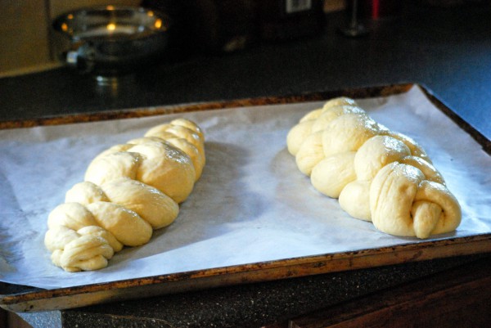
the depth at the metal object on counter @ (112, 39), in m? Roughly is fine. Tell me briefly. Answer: Looking through the camera, the metal object on counter @ (112, 39) is about 1.16 metres away.
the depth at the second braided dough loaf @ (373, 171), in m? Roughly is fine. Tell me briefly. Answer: Looking through the camera, the second braided dough loaf @ (373, 171) is about 0.90 metres away.
